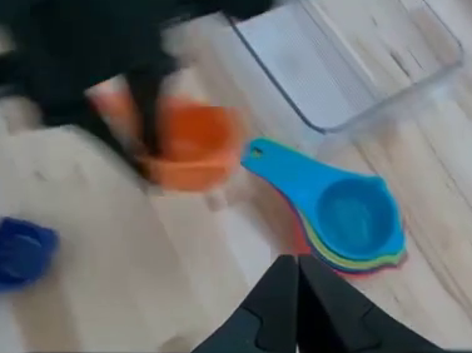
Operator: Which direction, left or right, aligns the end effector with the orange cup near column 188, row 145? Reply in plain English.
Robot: Left.
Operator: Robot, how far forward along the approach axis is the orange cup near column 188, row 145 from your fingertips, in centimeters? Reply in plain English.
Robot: 14 cm along the approach axis.
